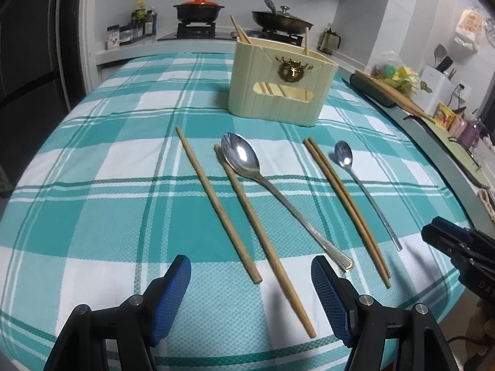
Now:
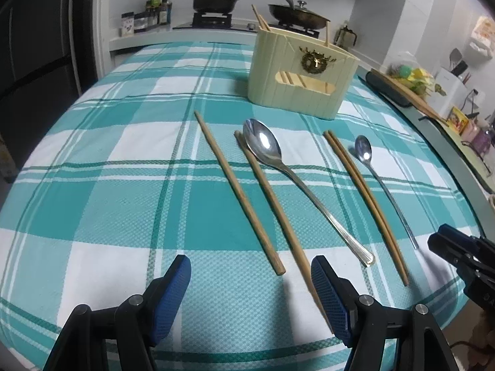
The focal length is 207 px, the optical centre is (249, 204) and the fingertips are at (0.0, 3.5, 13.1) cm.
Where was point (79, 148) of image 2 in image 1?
[68, 167]
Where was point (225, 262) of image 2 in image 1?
[205, 273]
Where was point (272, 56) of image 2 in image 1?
[249, 67]
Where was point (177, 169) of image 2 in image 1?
[159, 186]
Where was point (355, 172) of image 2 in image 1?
[335, 178]
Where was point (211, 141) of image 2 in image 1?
[191, 157]
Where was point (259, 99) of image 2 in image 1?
[239, 111]
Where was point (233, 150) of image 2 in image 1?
[212, 164]
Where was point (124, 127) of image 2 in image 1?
[110, 145]
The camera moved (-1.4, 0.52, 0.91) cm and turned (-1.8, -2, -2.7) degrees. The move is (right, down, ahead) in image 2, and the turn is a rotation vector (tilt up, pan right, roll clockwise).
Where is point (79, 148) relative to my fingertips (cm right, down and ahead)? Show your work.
Match in image 1: (68, 167)
Lens distortion: too large to triangulate
Depth: about 19.2 cm
Right of the camera: about -21.9 cm
Down from the camera: about -7.3 cm
Offset = (right, down, depth) - fingertips = (-21.9, -7.3, 19.2) - (0.0, 3.5, 13.1) = (-21.9, -10.8, 6.1) cm
Would closing now pinch that exact spot? no
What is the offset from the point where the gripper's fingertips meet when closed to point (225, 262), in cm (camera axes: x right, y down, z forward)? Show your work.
Match in image 1: (205, 273)
Lens distortion: too large to triangulate
Depth: about 14.6 cm
Right of the camera: about -1.8 cm
Down from the camera: about 4.2 cm
Offset = (right, down, depth) - fingertips = (-1.8, 4.2, 14.6) - (0.0, 3.5, 13.1) = (-1.8, 0.7, 1.5) cm
Would closing now pinch that exact spot? maybe
